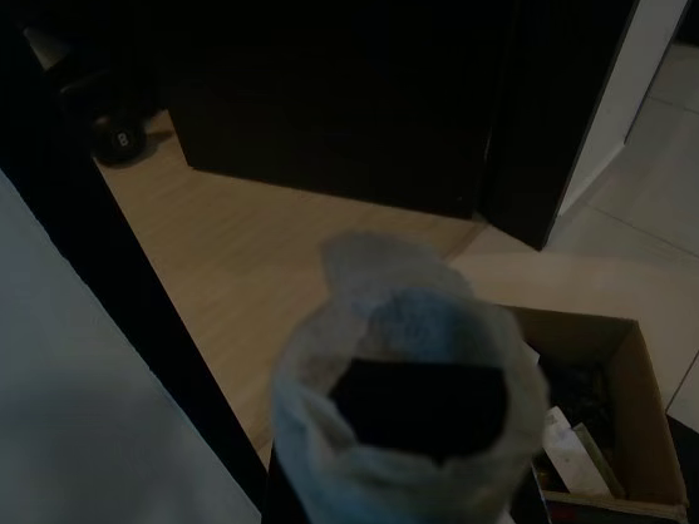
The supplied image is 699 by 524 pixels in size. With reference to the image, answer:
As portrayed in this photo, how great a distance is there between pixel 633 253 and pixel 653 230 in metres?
0.087

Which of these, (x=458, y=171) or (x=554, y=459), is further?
(x=458, y=171)

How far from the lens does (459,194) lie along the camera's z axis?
1.037 meters

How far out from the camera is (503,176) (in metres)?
0.978

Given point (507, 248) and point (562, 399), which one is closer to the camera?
point (562, 399)

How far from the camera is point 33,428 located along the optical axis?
0.260m

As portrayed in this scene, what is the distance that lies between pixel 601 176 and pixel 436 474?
4.025ft

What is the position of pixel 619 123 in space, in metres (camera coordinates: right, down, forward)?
(0.531, -0.274, 0.981)

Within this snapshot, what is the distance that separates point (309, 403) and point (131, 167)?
1321 mm

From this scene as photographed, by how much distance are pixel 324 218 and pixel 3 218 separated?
92.4 cm

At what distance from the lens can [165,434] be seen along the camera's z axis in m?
0.346

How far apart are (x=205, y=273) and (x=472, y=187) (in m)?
0.570

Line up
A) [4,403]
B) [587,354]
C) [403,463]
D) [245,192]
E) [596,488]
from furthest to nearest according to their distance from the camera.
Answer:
[245,192]
[587,354]
[596,488]
[4,403]
[403,463]

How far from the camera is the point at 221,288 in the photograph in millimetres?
999

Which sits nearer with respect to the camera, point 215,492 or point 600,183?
point 215,492

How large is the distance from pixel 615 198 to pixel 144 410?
108.2 centimetres

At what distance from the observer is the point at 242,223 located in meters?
1.114

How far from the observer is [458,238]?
1.050 meters

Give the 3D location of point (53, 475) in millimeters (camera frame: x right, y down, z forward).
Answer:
(-172, 124, 289)

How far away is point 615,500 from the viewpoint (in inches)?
23.62

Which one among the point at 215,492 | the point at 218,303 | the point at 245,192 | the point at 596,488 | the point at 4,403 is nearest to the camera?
the point at 4,403

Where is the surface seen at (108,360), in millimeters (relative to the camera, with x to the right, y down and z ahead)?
(-131, 53, 271)

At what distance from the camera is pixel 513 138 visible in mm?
911
